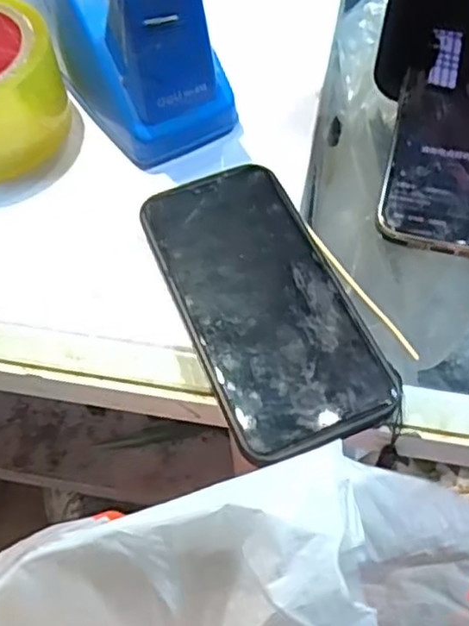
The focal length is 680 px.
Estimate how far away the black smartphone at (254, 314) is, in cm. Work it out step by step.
Opposite edges: (216, 173), (332, 440)
Real size across the line of sight ≈ 14.2 cm
Apparent size = √((332 - 216)² + (440 - 173)²) = 291 px
Depth = focal length × real size / apparent size = 680 × 14.2 / 291 = 33.2 cm
